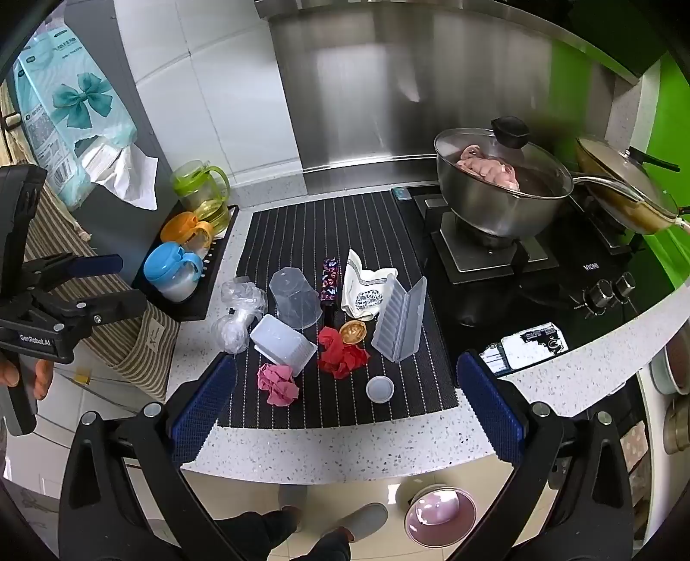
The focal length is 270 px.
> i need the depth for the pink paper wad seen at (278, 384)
Around 10.8 in.
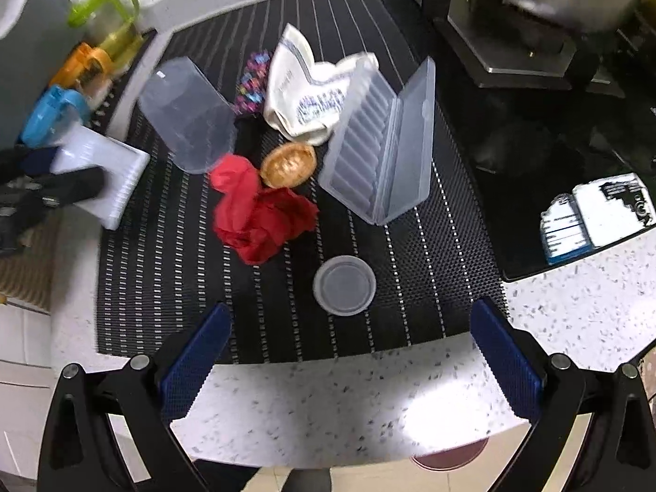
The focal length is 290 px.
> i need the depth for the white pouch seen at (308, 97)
Around 7.5 in.
